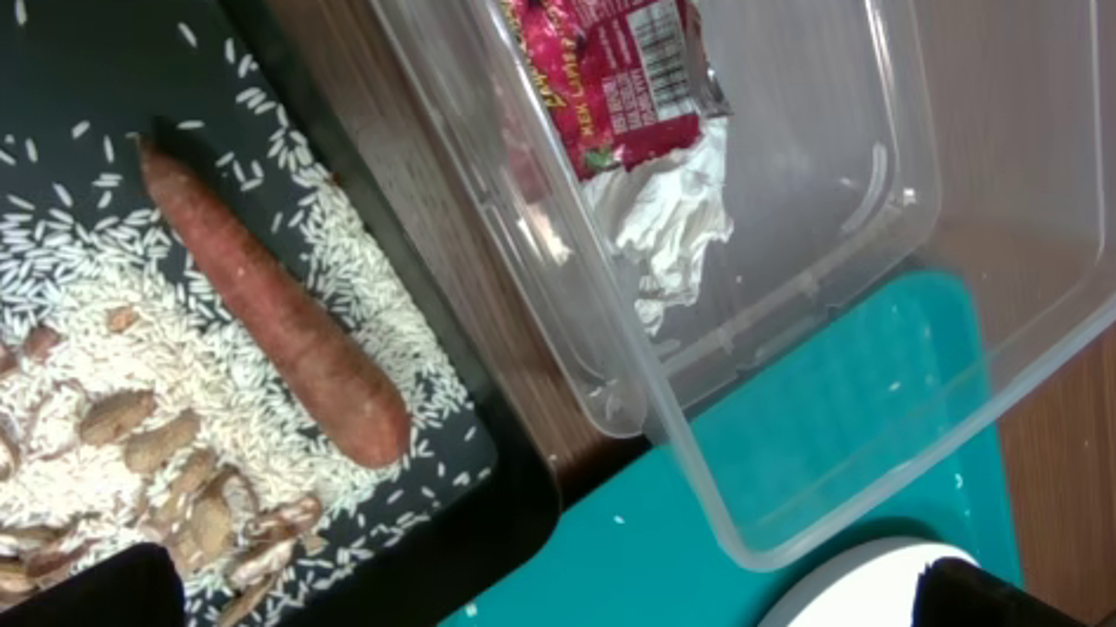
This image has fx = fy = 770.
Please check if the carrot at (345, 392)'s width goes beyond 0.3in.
yes
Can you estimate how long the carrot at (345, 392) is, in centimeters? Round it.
I'd guess 12cm.
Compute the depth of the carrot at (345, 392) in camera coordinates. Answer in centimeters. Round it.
I'd say 25cm.
